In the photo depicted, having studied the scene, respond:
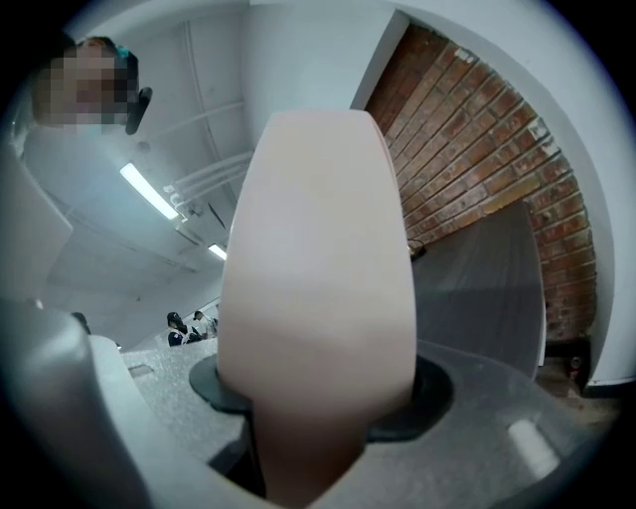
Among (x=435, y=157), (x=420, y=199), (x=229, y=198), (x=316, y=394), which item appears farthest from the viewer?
(x=229, y=198)

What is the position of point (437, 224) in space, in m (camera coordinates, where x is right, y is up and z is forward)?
(0.550, 0.137, 0.579)

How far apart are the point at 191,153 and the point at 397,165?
274.7 centimetres

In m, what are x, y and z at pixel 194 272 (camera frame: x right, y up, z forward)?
(-4.552, -0.697, 4.587)

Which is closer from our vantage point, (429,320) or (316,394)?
(316,394)

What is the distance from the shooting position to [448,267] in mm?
341

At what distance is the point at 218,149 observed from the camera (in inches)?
67.88

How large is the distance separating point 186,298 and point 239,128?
5.533 meters

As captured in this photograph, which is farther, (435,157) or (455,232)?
(455,232)

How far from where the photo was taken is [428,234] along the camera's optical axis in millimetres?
643

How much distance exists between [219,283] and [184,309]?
1.594m

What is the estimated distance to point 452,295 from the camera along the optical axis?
9.48 inches

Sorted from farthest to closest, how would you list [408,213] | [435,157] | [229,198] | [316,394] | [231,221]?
[231,221]
[229,198]
[408,213]
[435,157]
[316,394]

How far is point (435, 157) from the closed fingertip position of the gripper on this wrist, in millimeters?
725

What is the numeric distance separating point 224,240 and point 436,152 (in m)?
4.677

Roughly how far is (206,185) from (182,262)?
3244 mm

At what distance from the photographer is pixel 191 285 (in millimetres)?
4413

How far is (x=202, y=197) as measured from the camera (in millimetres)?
2350

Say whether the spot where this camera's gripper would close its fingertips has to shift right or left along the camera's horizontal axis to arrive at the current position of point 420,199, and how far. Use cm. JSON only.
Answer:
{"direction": "right", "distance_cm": 48.3}

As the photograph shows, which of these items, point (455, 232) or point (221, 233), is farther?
point (221, 233)

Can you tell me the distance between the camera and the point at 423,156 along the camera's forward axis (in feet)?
1.583

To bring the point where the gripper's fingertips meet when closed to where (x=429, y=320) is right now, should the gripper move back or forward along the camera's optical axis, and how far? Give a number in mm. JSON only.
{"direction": "forward", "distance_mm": 128}

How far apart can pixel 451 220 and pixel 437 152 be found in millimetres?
285

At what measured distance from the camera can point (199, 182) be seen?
1721mm

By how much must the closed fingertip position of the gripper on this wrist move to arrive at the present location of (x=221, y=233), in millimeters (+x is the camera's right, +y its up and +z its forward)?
(-2230, 533, 2991)

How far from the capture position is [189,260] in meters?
3.827

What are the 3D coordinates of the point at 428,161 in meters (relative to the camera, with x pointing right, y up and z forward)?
(0.453, 0.379, 0.477)
